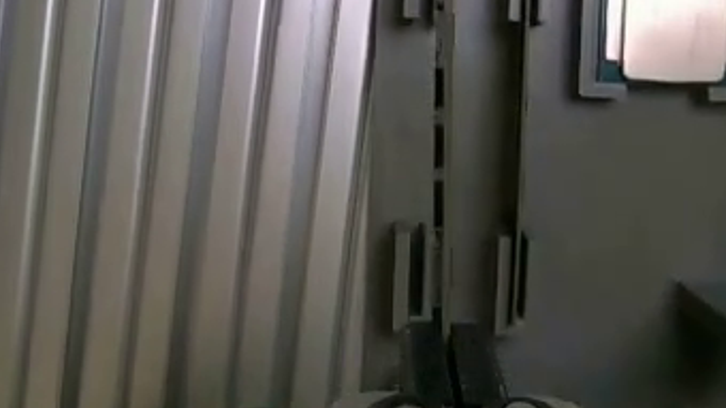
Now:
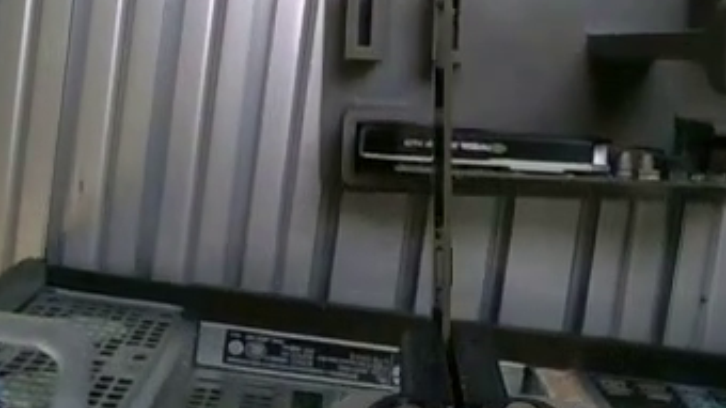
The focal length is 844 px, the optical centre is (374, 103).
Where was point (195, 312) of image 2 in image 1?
out of view
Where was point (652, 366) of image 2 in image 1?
out of view
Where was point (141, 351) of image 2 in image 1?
out of view
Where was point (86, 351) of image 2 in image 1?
out of view
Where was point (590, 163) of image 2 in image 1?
out of view
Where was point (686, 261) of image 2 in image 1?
out of view
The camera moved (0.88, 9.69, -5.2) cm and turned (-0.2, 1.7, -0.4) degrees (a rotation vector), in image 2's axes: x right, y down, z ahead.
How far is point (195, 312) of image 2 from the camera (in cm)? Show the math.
Same point in image 1: out of view, so can't triangulate
Estimated depth ≈ 36.2 cm
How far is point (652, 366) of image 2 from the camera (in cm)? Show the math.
Same point in image 1: out of view, so can't triangulate
Estimated depth ≈ 37.1 cm
